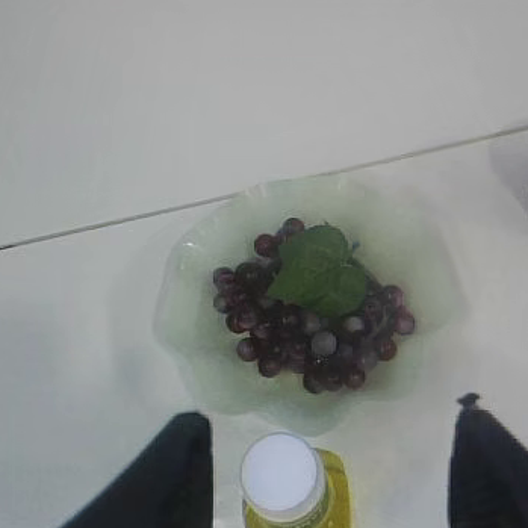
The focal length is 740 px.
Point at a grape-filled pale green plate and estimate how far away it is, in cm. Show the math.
Location: (401, 247)
Endpoints: (167, 345), (445, 252)
Size in the image = √((445 − 167)² + (345 − 252)²) = 293 px
Actual size ≈ 23.3 cm
Depth = focal length × actual size ÷ size in the image = 740 × 23.3 ÷ 293 = 58.8 cm
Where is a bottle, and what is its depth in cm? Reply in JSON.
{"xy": [297, 512], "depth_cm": 35.5}
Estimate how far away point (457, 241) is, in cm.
63.9
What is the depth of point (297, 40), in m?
0.766
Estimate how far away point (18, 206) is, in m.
0.696
